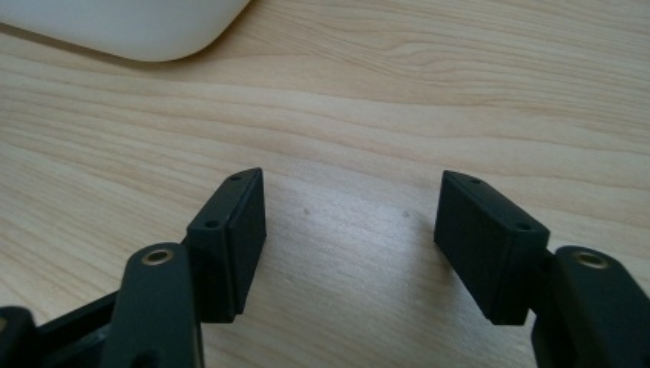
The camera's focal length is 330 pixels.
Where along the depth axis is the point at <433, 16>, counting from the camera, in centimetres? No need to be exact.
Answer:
16
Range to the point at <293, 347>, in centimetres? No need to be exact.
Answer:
9
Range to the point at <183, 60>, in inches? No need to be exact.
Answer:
6
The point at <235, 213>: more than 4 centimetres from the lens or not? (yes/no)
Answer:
yes
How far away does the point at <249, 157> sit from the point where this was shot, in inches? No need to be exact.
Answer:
5
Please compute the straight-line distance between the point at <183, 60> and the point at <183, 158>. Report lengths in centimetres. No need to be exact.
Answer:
5
